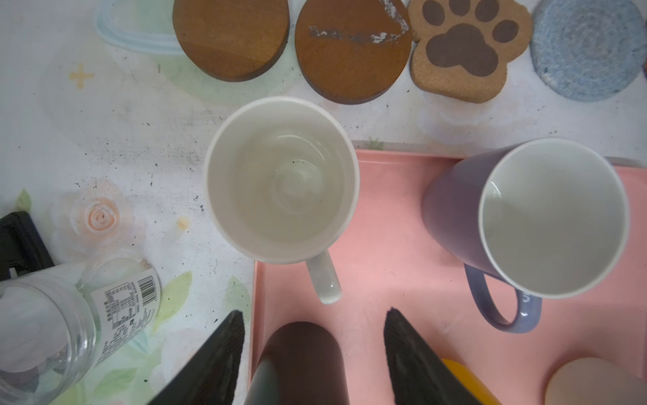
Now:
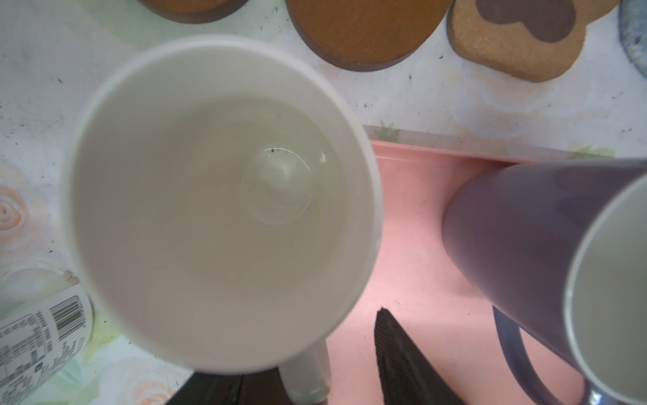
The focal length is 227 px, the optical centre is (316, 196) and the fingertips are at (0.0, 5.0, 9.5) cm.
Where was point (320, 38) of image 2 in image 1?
[323, 85]
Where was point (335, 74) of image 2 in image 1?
[334, 107]
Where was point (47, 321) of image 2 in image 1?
[137, 289]
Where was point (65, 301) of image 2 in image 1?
[145, 279]
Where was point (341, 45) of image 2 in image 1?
[337, 88]
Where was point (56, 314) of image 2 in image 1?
[141, 285]
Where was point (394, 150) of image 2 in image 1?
[380, 156]
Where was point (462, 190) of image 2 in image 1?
[433, 181]
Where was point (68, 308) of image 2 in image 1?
[147, 283]
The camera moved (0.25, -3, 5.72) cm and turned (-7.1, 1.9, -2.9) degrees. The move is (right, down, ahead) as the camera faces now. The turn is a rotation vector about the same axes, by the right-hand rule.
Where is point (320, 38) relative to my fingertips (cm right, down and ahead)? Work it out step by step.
Match in image 1: (323, 85)
Lens distortion: small, but non-square pixels can throw off triangulation
Depth ≈ 14.4 cm
Right of the camera ≈ 0.3 cm
Down from the camera ≈ -9.3 cm
From the fingertips = (right, down, depth) - fingertips = (0.3, -9.3, 14.4) - (0.0, 5.0, 9.5) = (0.3, -14.3, 4.9) cm
Between the fingers? no
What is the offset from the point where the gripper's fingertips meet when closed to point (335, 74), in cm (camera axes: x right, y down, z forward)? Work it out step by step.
Match in image 1: (334, 107)
Lens distortion: small
With the camera's turn undone = (334, 107) rotated by (7.1, -1.9, 2.9) degrees = (333, 74)
Disparity in x = 333 - 335 = -2 px, too small to triangulate
Depth ≈ 15.6 cm
Right of the camera ≈ 1.3 cm
Down from the camera ≈ -7.8 cm
From the fingertips = (right, down, depth) - fingertips = (1.3, -7.8, 15.6) - (0.0, 5.0, 9.5) = (1.3, -12.8, 6.1) cm
Between the fingers? no
